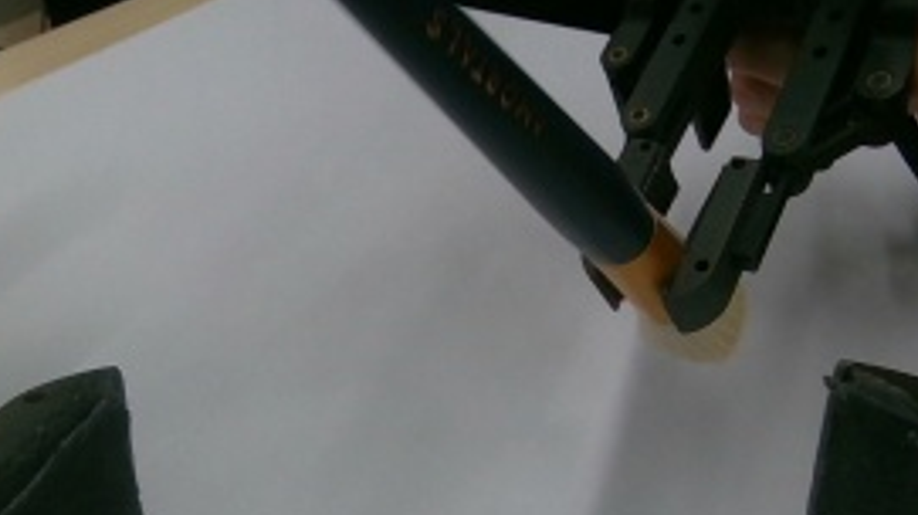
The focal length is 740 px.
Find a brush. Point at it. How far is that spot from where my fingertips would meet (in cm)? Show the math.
Where the fingertips would meet: at (463, 394), depth ≈ 11.4 cm
Brush: at (550, 160), depth ≈ 12.0 cm
Forward = object depth - fingertip depth = 12.0 - 11.4 = 0.6 cm
Right of the fingertips ≈ 1.5 cm
Down from the fingertips ≈ -3.8 cm
Total distance = sqrt(forward^2 + right^2 + down^2) = sqrt(0.6^2 + 1.5^2 + (-3.8)^2) = 4.1 cm
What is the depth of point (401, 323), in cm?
29.0
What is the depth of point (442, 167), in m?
0.379
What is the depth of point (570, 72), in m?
0.468
